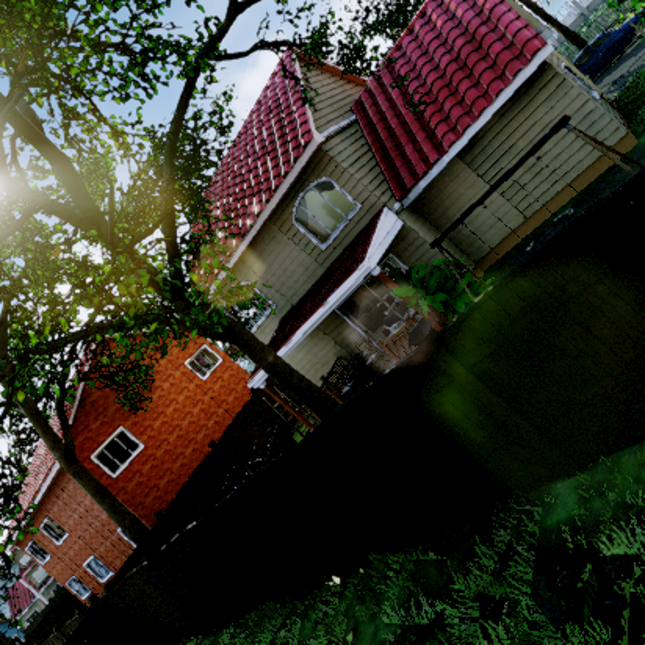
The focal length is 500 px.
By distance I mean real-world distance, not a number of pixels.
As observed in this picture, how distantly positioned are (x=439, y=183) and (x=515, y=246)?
9.26 feet

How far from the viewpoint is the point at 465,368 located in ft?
19.0

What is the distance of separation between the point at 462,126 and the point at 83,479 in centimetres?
1743

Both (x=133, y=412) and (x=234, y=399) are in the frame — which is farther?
(x=234, y=399)

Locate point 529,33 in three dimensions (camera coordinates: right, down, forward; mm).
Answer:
(4881, -6884, 11765)

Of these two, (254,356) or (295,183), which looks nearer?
(254,356)

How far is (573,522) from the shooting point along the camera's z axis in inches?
220

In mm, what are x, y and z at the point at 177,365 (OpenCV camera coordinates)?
(-7820, 2215, 26575)

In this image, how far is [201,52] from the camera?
7518 mm

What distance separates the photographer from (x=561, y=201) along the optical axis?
13.6 m

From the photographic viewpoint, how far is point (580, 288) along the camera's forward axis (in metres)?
4.91

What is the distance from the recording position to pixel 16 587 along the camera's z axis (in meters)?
64.8

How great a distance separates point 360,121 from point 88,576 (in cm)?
2677

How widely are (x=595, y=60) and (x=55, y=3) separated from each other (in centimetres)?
2425

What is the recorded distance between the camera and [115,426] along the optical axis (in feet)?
74.8

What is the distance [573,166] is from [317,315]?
7.66 metres

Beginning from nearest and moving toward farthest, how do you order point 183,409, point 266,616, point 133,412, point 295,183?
1. point 266,616
2. point 295,183
3. point 133,412
4. point 183,409

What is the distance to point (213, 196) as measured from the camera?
19.5 meters

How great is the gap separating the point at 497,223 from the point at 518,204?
78 centimetres

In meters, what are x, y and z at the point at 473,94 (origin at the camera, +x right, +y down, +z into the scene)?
(3.86, -5.92, 12.83)

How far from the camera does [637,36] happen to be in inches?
857

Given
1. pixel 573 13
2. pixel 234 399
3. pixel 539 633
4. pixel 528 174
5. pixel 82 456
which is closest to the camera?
pixel 539 633

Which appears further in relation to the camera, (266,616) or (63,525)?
(63,525)
